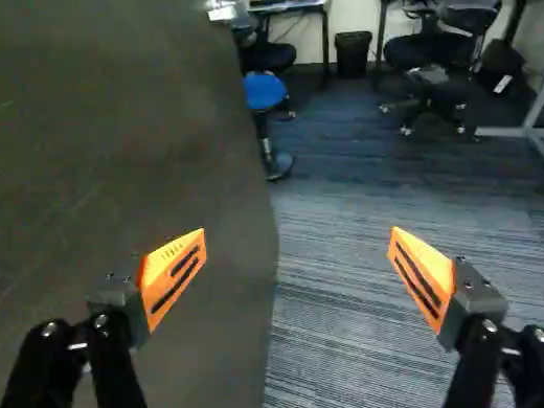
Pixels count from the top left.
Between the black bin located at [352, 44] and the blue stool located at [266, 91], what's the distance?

Looks like 1.69 m.

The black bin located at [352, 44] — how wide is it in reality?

It's about 0.30 m across.

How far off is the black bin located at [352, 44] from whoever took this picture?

Estimated at 2.50 m.

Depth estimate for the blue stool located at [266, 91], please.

I'd estimate 1.27 m.

